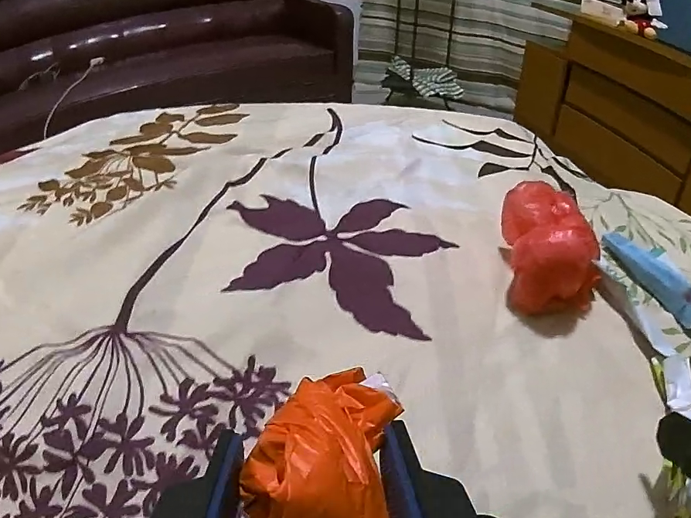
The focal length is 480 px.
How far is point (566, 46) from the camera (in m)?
1.438
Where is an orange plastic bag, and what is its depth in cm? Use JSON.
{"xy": [310, 480], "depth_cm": 9.5}
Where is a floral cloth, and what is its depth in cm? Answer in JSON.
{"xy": [35, 344], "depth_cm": 19.6}
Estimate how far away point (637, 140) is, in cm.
129.2
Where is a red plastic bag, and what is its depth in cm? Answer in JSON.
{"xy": [555, 250], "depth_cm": 20.0}
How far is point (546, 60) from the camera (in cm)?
161.3
